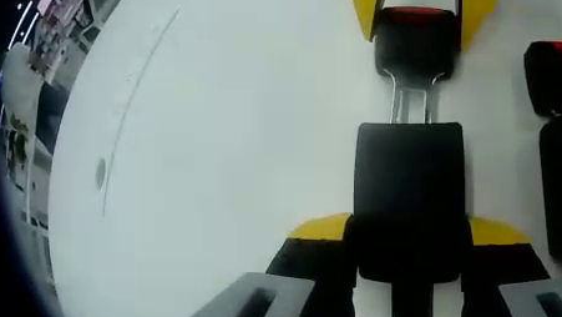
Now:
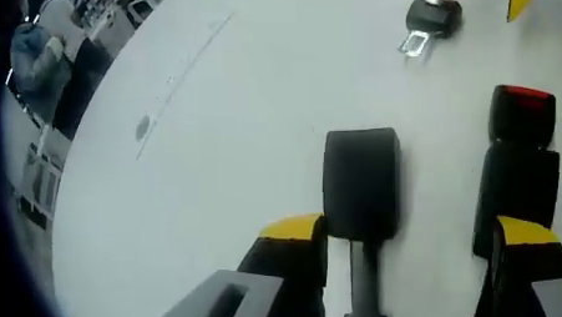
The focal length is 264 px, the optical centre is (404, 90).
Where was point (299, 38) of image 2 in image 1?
[259, 21]
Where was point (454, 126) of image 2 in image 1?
[489, 102]
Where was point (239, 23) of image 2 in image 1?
[185, 20]
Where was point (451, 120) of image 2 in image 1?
[484, 94]
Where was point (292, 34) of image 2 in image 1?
[249, 19]
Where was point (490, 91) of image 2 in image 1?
[517, 52]
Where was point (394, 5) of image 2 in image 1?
out of view
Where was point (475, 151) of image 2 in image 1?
[523, 129]
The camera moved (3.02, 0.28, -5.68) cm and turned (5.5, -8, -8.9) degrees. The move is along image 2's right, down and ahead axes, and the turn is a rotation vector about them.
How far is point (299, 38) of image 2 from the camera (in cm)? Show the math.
In image 1: (259, 21)
Lens distortion: too large to triangulate
Depth by eye ≈ 27.9 cm
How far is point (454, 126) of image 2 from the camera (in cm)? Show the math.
In image 1: (489, 102)
Lens distortion: small
Without the rotation = (489, 102) rotated by (-5.5, 8, 8.9) degrees = (528, 146)
Shift in x = 528 − 454 = 74 px
Pixels from centre = 528 − 404 = 124 px
Depth = (focal length × move right − pixels from centre × move ahead) / shift = (264 × 3.02 − 124 × (-5.68)) / 74 = (797.28 − (-704.32)) / 74 = 1501.6 / 74 = 20.3 cm
